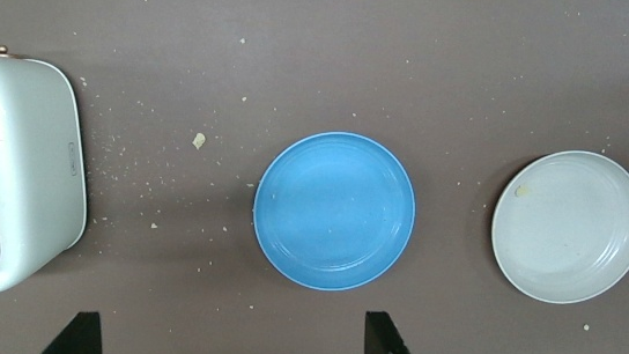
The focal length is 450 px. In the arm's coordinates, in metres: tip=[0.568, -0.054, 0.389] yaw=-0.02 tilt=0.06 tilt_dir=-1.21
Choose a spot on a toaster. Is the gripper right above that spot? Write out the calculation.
Toaster: at (0, 95)
Where the gripper would land: (247, 156)
Error right in the image ≈ -0.213 m
Error up in the image ≈ 0.083 m
Image right, in the arm's axes = (cos(yaw), sin(yaw)) = (cos(-0.02), sin(-0.02)) = (1.000, -0.020)
Image up, in the arm's axes = (-sin(yaw), cos(yaw)) = (0.020, 1.000)
Move = error right × image right + error up × image up = -0.213 × (1.000, -0.020) + 0.083 × (0.020, 1.000) = (-0.211, 0.087) m
Goal = tip + move = (0.568, -0.054) + (-0.211, 0.087) = (0.357, 0.033) m
Distance to move = √((-0.211)² + 0.087²) = 0.228 m
Lined up (within 0.02 m)? 0.228 ≥ 0.02, so no
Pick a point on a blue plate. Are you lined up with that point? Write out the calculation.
Blue plate: at (334, 204)
Where the gripper would land: (247, 156)
Error right in the image ≈ 0.107 m
Error up in the image ≈ -0.061 m
Image right, in the arm's axes = (cos(yaw), sin(yaw)) = (cos(-0.02), sin(-0.02)) = (1.000, -0.020)
Image up, in the arm's axes = (-sin(yaw), cos(yaw)) = (0.020, 1.000)
Move = error right × image right + error up × image up = 0.107 × (1.000, -0.020) + (-0.061) × (0.020, 1.000) = (0.106, -0.063) m
Goal = tip + move = (0.568, -0.054) + (0.106, -0.063) = (0.674, -0.117) m
Distance to move = √(0.106² + (-0.063)²) = 0.123 m
Lined up (within 0.02 m)? 0.123 ≥ 0.02, so no
